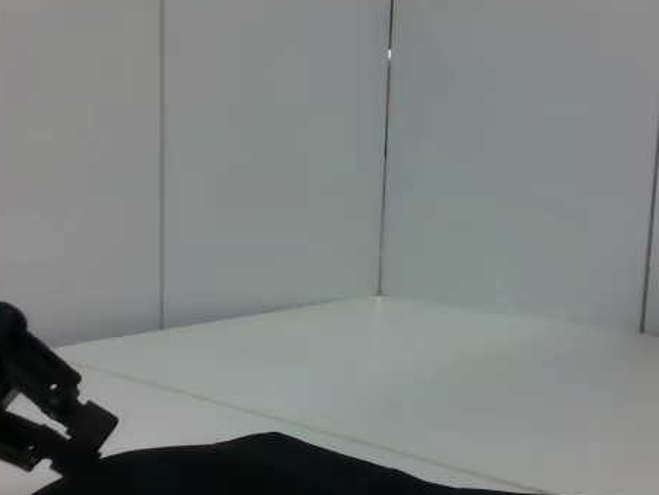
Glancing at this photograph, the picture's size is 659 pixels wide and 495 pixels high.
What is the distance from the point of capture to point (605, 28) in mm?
1100

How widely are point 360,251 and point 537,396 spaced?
1.873ft

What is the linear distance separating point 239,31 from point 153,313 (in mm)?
370

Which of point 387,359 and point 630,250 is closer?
point 387,359

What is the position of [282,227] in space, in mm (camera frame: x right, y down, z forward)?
(-65, -28, 1203)

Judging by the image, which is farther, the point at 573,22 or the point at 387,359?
the point at 573,22

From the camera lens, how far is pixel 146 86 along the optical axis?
1032mm

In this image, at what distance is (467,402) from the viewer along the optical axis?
752 mm

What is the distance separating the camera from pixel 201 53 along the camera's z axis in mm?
1084

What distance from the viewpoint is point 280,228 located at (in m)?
1.20

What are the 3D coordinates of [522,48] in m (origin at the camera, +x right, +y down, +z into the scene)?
(0.253, -0.260, 1.175)

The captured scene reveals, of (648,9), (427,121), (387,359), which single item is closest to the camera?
(387,359)

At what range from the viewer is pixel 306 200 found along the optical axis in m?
1.23

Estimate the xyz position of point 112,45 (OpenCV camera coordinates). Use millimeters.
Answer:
(-243, -225, 997)

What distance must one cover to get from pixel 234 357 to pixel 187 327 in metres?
0.18

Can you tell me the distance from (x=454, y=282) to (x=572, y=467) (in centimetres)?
68.2

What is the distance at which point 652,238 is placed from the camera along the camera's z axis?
1074mm

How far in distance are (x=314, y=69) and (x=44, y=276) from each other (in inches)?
18.76

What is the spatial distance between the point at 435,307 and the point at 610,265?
26.0 cm

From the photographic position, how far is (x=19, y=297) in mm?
943

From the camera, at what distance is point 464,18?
1.23m

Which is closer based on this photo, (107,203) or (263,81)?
(107,203)

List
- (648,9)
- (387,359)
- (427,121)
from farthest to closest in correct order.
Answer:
(427,121)
(648,9)
(387,359)
